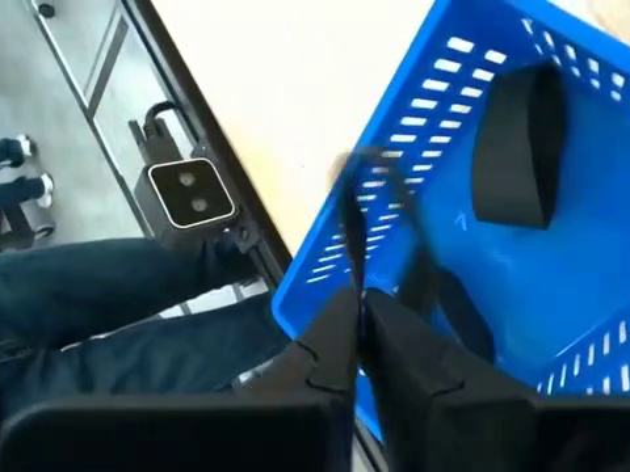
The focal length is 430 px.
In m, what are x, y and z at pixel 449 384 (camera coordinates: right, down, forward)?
(0.019, 0.021, 0.061)

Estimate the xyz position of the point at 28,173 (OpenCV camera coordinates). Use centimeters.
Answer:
(-204.3, -44.4, 305.2)

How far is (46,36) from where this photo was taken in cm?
229.7

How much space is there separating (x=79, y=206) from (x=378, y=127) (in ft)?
9.426

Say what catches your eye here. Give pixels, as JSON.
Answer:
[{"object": "small black clip", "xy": [431, 294]}]

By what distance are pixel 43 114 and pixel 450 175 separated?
3.051m

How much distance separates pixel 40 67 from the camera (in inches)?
96.61

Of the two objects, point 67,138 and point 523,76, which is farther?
point 67,138

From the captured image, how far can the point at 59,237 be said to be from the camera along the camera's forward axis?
297.8 centimetres

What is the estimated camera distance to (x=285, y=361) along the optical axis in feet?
0.222

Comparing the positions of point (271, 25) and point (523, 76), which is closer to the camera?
point (523, 76)

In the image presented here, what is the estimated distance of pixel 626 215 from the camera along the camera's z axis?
0.146 metres

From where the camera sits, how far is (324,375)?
6.2 cm

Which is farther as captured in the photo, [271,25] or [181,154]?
[181,154]

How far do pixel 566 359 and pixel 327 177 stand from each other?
14.0 centimetres

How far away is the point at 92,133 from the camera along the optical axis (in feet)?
7.317

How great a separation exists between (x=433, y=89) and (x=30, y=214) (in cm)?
356.9

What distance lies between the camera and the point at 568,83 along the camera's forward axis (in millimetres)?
146
